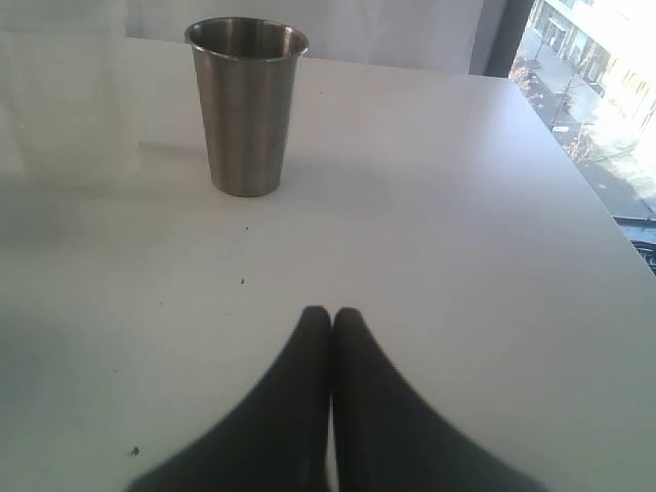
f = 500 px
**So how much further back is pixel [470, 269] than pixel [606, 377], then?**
0.072 m

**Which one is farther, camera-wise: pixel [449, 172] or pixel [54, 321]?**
pixel [449, 172]

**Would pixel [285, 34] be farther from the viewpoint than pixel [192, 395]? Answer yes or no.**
yes

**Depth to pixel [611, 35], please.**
1.738 m

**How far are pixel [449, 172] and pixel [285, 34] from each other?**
0.206 m

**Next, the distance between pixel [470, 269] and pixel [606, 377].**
0.111 m

